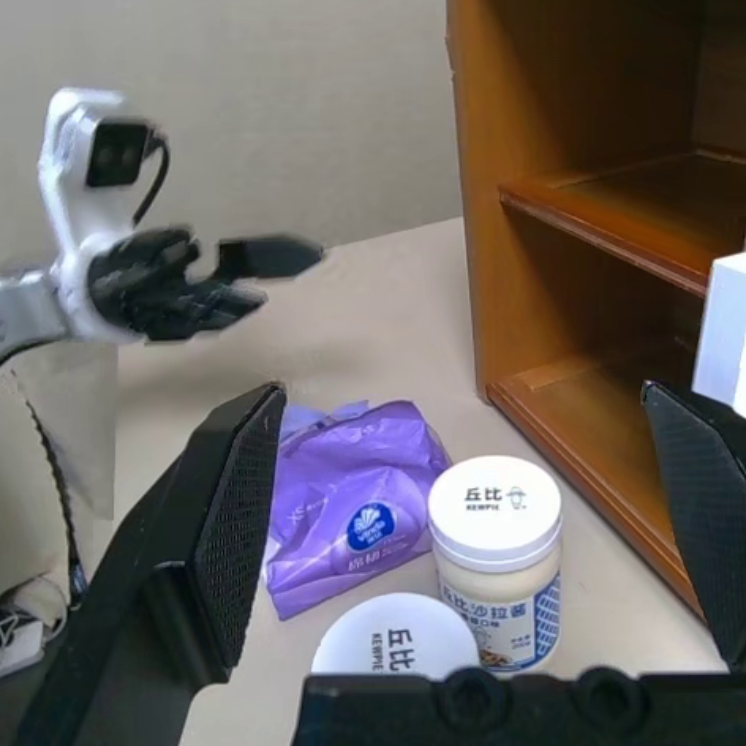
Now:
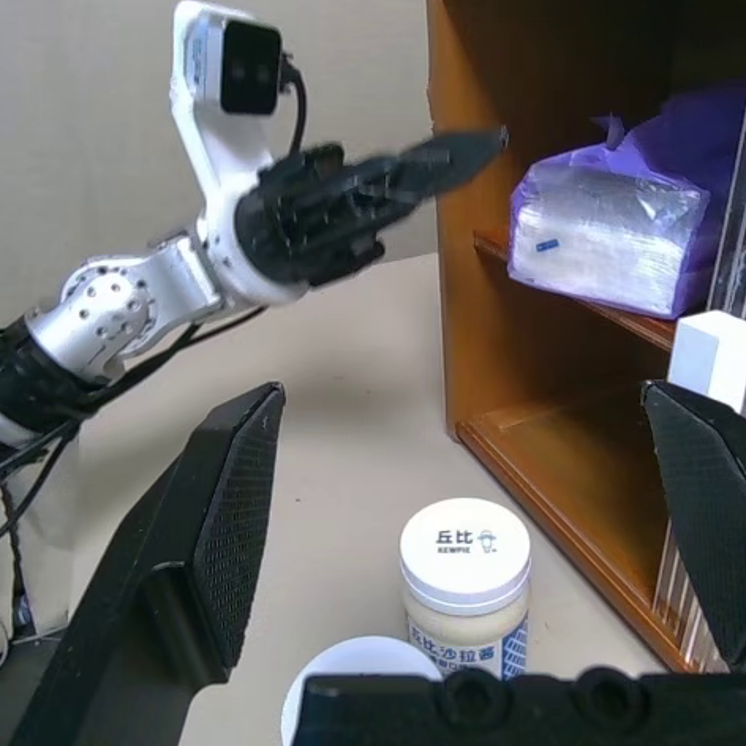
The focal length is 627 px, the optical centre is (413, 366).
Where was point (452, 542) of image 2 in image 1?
[481, 500]
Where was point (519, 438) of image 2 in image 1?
[551, 398]
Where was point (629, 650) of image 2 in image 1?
[665, 606]
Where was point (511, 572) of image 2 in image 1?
[541, 529]
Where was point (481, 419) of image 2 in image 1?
[511, 380]
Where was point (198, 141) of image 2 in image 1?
moved
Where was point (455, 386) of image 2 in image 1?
[485, 346]
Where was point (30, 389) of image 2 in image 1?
moved
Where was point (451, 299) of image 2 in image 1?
[477, 256]
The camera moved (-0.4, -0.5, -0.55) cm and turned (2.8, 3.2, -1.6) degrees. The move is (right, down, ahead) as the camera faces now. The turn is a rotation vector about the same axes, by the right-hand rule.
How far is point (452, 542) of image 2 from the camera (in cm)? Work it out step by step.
In image 1: (481, 500)
Lens distortion: small
With the camera's turn undone = (481, 500) rotated by (-2.8, -3.2, 1.6) degrees = (442, 533)
Disparity in x = 442 - 452 = -10 px
Pixels from centre = 442 - 413 = 29 px
Depth = (focal length * move right - pixels from centre * move ahead) / disparity = (627 * (-0.4) - 29 * (-0.55)) / (-10) = (-250.8 - (-15.95)) / (-10) = -234.85 / (-10) = 23.5 cm
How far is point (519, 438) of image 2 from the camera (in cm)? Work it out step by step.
In image 1: (551, 398)
Lens distortion: small
With the camera's turn undone = (551, 398) rotated by (-2.8, -3.2, 1.6) degrees = (514, 432)
Disparity in y = 432 - 438 = -6 px, too small to triangulate
Estimated depth ~ 39.1 cm
